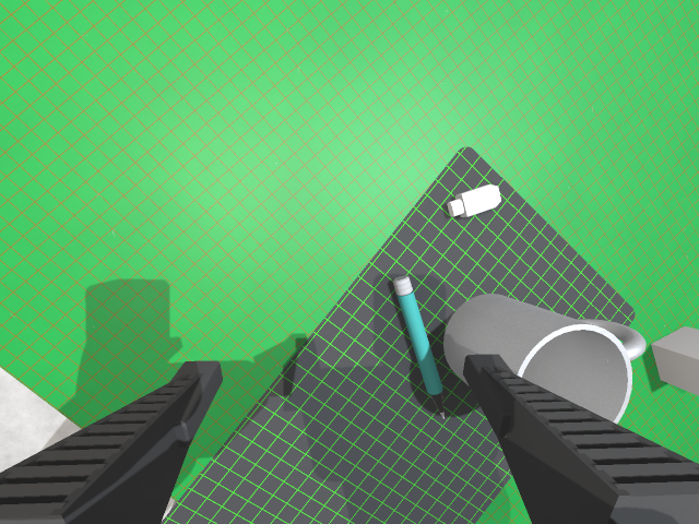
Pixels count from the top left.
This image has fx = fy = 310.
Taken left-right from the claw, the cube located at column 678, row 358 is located 26.8 cm right.
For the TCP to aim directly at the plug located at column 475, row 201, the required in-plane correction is 9.3 cm right and 2.5 cm up.
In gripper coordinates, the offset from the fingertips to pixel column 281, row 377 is 4.3 cm left, 9.0 cm down and 10.3 cm forward.
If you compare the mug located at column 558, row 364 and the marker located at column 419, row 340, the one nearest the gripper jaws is the marker.
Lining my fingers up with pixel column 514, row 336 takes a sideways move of 9.5 cm right.
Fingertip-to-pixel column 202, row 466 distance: 19.5 cm.
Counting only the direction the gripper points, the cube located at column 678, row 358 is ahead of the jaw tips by 12.5 cm.
